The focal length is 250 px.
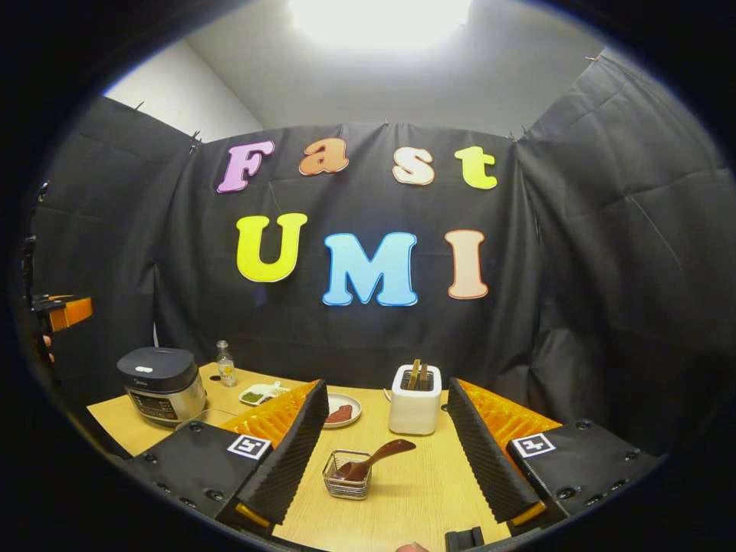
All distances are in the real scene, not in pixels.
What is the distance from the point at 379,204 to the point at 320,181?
286 millimetres

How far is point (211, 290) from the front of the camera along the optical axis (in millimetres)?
947

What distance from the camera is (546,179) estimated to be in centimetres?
74.9

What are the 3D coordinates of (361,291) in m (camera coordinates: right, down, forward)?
(-0.025, 0.067, 0.915)

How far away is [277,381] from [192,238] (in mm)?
832

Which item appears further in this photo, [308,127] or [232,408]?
[308,127]

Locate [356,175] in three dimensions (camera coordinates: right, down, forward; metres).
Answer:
(-0.054, -0.483, 0.964)

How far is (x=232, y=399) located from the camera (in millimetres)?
646

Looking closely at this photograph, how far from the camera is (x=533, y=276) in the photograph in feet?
2.671

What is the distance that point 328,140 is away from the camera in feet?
3.198

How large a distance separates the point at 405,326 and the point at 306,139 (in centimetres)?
105.5

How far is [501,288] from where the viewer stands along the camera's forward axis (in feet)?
2.855

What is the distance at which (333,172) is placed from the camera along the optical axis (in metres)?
0.969

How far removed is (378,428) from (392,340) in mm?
399

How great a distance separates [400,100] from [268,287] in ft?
7.864

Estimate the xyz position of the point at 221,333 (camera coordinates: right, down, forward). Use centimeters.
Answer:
(-68.5, 29.0, 95.6)

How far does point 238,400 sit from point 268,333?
362 mm

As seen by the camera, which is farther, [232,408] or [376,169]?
[376,169]

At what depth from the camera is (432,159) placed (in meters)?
0.960

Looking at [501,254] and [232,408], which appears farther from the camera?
[501,254]

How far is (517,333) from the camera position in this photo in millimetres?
805
